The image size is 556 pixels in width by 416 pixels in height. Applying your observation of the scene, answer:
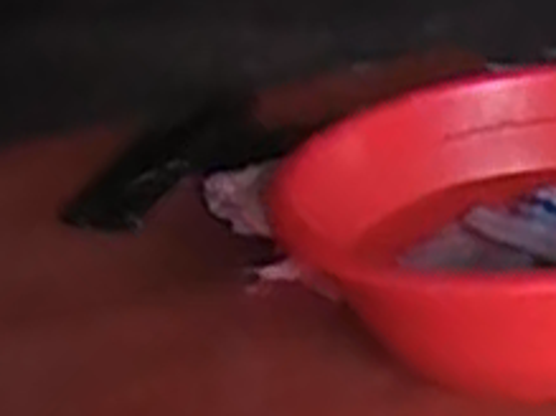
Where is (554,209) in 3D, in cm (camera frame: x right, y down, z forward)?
(15.6, 0.1, 82.4)

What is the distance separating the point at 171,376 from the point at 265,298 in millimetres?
85

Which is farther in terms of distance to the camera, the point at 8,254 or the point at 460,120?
the point at 8,254

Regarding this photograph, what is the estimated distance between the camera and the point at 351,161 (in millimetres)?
810

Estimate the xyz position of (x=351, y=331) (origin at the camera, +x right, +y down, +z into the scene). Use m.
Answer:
(0.039, 0.066, 0.784)

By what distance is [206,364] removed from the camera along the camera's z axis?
76.1 centimetres

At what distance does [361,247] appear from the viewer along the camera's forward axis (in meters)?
0.831

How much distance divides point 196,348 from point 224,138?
21.9cm

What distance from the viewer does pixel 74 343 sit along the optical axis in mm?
770

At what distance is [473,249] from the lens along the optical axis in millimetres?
805

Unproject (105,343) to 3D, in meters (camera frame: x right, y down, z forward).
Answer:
(-0.089, 0.070, 0.764)

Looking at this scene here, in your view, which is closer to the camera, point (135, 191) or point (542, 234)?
point (542, 234)

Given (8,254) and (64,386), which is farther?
(8,254)

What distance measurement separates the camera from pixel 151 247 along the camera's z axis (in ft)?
2.894

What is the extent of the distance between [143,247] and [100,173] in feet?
0.260

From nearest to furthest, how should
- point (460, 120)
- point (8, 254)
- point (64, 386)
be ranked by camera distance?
point (64, 386)
point (460, 120)
point (8, 254)

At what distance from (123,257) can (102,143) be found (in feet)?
0.353

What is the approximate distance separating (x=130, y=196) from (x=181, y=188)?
31mm

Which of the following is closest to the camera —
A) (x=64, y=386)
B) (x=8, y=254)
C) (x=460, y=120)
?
(x=64, y=386)

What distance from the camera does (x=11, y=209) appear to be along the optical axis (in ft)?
3.048

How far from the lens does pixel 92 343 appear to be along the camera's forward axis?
0.763 meters

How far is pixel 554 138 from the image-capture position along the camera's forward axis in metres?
0.862

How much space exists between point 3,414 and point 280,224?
175 mm
